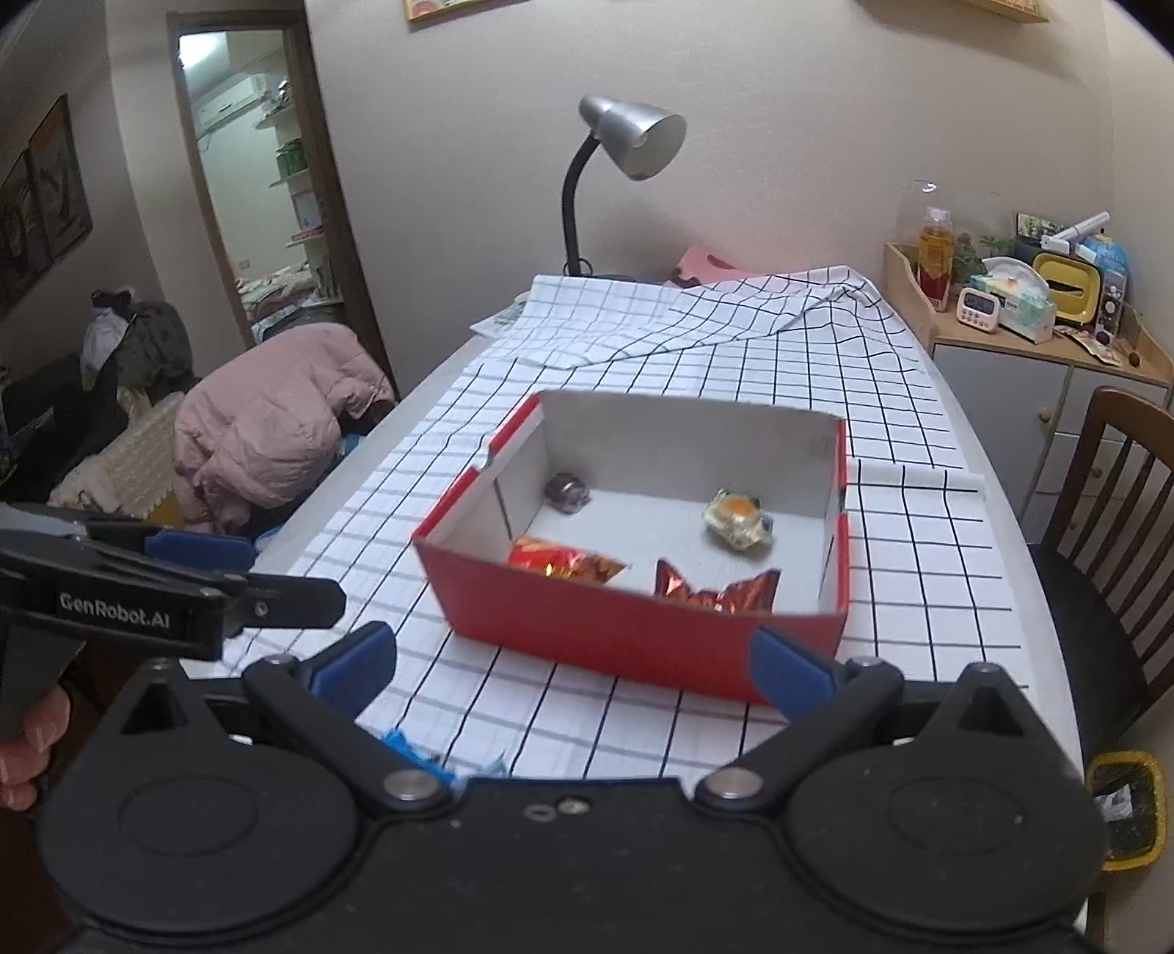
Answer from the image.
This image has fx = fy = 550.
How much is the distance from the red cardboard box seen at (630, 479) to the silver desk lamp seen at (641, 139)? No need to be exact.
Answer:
Estimated: 22 inches.
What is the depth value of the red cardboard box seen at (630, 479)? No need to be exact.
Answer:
The depth is 21 inches.
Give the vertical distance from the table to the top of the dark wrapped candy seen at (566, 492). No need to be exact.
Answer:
Its top is 1 inch up.
